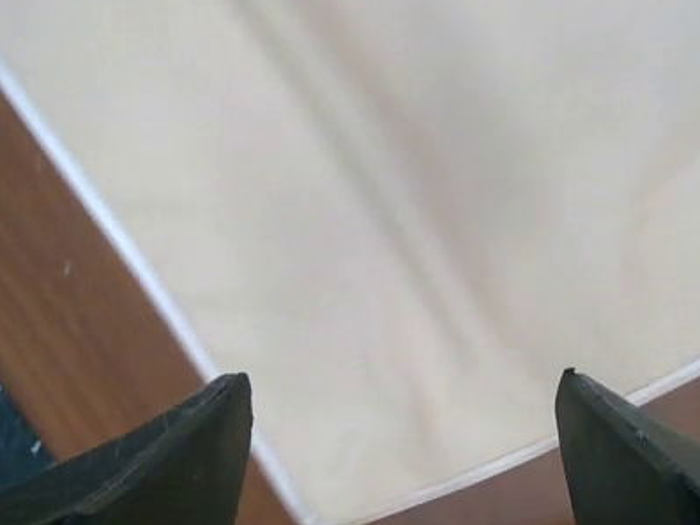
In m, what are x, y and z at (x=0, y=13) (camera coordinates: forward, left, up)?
(0.297, 0.140, 0.100)

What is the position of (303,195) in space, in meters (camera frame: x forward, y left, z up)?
(0.287, 0.018, 0.027)

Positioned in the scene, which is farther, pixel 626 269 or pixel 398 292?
pixel 398 292

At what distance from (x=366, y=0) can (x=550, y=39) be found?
0.068m

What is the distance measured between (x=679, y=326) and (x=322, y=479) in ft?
0.569

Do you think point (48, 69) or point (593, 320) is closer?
point (593, 320)

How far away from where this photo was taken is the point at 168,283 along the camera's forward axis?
0.314 metres

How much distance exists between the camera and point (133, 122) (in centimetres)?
29.7

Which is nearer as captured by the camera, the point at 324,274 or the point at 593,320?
the point at 593,320

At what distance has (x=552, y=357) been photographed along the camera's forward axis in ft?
0.920

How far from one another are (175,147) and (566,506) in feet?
0.750

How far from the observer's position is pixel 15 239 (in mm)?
327

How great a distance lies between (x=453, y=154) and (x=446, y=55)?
0.119 ft

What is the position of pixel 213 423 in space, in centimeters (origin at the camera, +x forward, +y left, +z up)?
(11.9, 2.3, -2.7)

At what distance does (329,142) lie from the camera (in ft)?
0.913

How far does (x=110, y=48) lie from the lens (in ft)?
0.952

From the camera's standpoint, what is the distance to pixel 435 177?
0.272 m

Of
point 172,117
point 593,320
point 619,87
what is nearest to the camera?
point 619,87

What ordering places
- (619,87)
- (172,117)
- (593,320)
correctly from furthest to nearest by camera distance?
(172,117) > (593,320) > (619,87)

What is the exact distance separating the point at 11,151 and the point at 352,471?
0.676 feet

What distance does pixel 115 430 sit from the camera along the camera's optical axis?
0.345m

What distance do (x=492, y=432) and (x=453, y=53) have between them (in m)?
0.157

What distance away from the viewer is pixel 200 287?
12.23 inches
